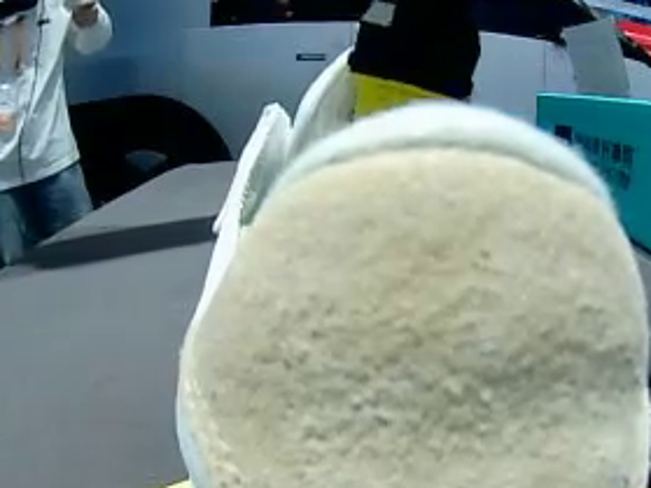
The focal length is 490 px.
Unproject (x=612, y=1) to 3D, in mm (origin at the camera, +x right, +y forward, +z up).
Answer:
(2843, 4089, 2654)

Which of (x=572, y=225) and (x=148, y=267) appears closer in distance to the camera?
(x=572, y=225)

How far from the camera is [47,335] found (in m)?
0.28

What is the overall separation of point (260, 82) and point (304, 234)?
2584 mm

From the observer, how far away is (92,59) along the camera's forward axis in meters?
2.45

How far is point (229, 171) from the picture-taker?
0.84m

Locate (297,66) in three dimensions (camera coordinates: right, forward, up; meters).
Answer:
(-0.163, 2.449, 0.916)

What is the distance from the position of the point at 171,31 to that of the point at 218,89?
446mm

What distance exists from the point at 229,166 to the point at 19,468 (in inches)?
30.70

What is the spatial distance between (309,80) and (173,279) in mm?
2278

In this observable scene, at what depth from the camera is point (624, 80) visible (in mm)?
696

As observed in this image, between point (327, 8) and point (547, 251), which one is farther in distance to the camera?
point (327, 8)

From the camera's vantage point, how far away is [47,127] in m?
1.25

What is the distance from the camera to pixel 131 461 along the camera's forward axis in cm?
16.9

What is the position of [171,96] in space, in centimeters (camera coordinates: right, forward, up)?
(-83.3, 248.4, 79.0)

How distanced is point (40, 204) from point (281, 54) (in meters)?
1.55

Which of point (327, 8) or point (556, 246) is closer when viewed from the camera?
point (556, 246)

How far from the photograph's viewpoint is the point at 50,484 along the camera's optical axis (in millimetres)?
153

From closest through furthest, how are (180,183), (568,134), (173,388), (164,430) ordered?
(164,430) → (173,388) → (568,134) → (180,183)

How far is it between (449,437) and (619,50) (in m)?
0.87

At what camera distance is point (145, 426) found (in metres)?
0.19

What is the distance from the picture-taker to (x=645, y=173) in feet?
1.28

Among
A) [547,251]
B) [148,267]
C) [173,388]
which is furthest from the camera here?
[148,267]
